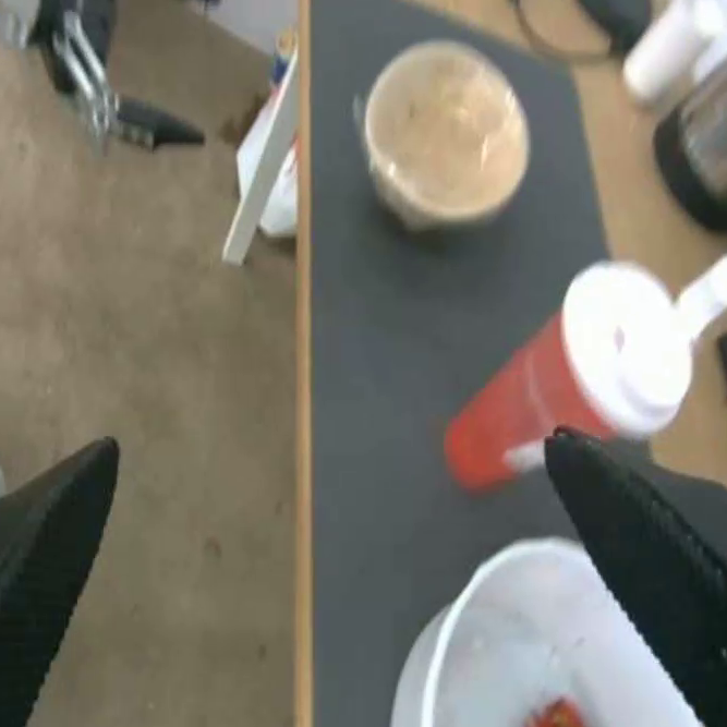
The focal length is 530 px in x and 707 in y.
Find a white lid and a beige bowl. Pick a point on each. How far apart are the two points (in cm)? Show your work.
White lid: at (632, 347), depth ≈ 32.3 cm
Beige bowl: at (445, 131), depth ≈ 57.3 cm
Difference in the image plane ≈ 19.8 cm
Depth difference = 57.3 − 32.3 = 25.0 cm
Distance = √(difference in the image plane² + depth difference²) = √(19.8² + 25.0²) = 31.9 cm
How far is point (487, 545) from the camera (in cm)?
48.3
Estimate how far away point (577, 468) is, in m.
0.112
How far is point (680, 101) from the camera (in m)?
0.809
